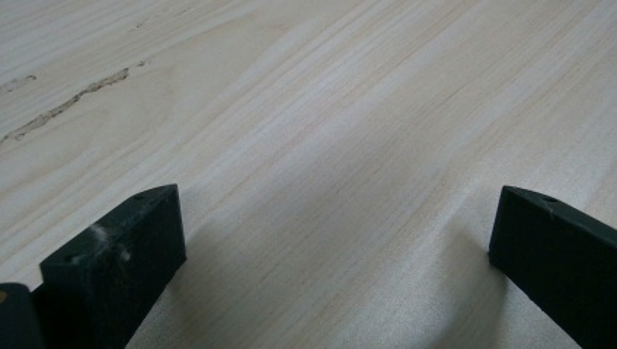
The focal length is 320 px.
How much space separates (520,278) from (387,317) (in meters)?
0.036

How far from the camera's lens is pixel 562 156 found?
0.115 m

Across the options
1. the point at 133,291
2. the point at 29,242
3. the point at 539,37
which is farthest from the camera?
the point at 539,37

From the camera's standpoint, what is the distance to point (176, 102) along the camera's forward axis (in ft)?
0.409

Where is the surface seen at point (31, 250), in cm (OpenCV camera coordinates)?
(-8.8, 2.4, 9.9)

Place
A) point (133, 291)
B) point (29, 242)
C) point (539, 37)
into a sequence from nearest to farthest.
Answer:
point (133, 291) → point (29, 242) → point (539, 37)

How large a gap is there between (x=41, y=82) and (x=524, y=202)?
0.177 m

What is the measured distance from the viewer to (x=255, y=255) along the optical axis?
0.099 metres

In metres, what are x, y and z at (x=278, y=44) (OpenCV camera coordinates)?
(-0.013, -0.057, 0.139)

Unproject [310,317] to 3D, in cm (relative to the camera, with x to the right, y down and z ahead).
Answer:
(0.1, 4.2, 9.2)

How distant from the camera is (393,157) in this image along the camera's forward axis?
114 mm

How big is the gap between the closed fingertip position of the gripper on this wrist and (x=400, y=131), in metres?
0.035

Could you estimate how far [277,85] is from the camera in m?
0.129

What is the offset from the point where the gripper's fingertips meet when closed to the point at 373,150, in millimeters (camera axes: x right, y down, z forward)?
(14, -16, 2)

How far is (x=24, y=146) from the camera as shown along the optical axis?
116 millimetres

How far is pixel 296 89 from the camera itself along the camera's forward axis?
0.128m

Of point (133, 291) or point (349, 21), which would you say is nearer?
point (133, 291)

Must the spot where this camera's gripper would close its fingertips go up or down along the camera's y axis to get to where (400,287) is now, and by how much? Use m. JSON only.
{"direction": "down", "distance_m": 0.027}

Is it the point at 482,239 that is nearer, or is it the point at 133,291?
the point at 133,291

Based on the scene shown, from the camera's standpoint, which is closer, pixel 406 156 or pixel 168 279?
pixel 168 279

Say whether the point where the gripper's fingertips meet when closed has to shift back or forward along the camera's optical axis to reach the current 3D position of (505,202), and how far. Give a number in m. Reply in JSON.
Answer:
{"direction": "back", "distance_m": 0.032}

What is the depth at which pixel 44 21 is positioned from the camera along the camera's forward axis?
14.5 centimetres

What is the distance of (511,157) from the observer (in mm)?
114

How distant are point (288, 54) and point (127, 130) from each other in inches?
2.82

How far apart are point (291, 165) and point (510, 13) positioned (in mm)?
129

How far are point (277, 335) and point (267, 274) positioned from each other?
1.7 cm
